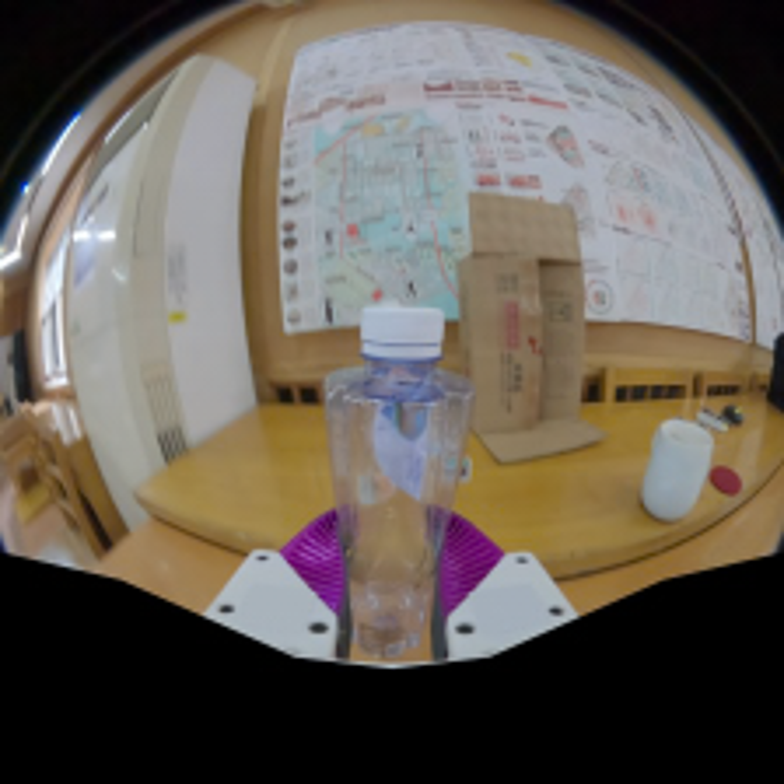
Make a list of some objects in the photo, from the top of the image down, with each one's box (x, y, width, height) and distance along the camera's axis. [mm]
1. cardboard box: [458, 192, 144, 270], 422 mm
2. wooden chair: [581, 368, 21, 34], 634 mm
3. wooden chair: [276, 382, 46, 24], 825 mm

